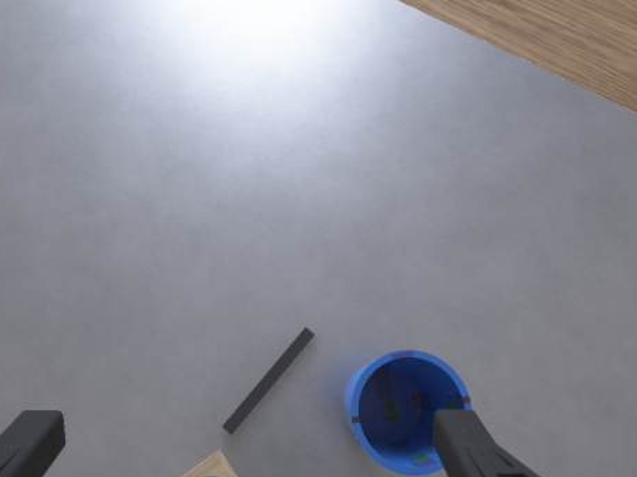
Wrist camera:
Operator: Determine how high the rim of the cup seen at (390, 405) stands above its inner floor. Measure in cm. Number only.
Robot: 11.7
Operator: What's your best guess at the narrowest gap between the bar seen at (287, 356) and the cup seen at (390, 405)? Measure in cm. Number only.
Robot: 4.6
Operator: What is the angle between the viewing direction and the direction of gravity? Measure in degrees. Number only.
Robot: 15
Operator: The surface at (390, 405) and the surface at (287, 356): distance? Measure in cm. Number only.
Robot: 9.4
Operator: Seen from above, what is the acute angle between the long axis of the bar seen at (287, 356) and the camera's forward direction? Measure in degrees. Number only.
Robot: 35
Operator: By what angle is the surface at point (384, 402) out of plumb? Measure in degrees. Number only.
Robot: 90
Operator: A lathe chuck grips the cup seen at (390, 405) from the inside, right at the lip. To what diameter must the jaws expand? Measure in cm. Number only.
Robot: 6.6
